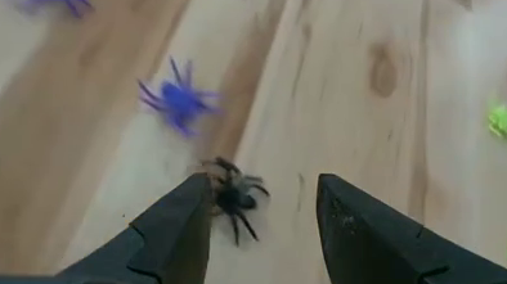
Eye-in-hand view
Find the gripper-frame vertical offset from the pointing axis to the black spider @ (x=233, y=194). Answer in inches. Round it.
The TCP, moving up or down in the end effector's frame to center on the black spider @ (x=233, y=194), needs to go 1 inch down.

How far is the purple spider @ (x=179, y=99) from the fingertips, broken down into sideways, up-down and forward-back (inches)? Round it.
Left 1 inch, up 0 inches and forward 3 inches.

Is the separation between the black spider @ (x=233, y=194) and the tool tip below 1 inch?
No.

